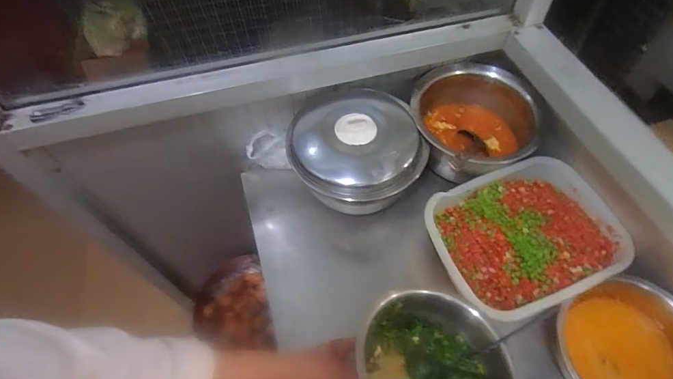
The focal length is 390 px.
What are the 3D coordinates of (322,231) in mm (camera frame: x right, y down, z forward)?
(-27, 86, 806)

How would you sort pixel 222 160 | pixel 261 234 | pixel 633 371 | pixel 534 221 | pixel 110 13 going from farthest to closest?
pixel 110 13 > pixel 222 160 > pixel 261 234 > pixel 534 221 > pixel 633 371

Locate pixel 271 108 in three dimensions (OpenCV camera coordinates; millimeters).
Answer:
(-125, -159, 785)

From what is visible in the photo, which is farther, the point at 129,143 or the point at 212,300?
the point at 212,300

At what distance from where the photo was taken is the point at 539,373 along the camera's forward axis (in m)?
0.597

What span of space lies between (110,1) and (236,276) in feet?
4.237

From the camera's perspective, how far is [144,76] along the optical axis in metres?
0.686

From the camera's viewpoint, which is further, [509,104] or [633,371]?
[509,104]

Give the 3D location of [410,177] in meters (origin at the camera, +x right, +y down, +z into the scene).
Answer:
(0.132, -0.022, 0.678)

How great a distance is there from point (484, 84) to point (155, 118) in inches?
25.61

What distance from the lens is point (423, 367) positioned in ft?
1.899

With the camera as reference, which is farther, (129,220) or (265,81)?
(129,220)

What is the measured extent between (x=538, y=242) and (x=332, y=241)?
15.72 inches

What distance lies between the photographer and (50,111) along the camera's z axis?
651mm

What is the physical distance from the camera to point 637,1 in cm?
153.0

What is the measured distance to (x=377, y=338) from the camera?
1.909 ft

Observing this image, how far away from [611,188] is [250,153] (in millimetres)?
706

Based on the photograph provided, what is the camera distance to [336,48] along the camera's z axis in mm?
710

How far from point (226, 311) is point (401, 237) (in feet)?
2.215

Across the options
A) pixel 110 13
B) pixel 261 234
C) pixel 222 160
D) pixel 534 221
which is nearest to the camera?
pixel 534 221

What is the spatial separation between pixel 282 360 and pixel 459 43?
637 millimetres

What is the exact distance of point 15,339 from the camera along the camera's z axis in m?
0.355

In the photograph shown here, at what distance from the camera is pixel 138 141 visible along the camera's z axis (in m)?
0.775
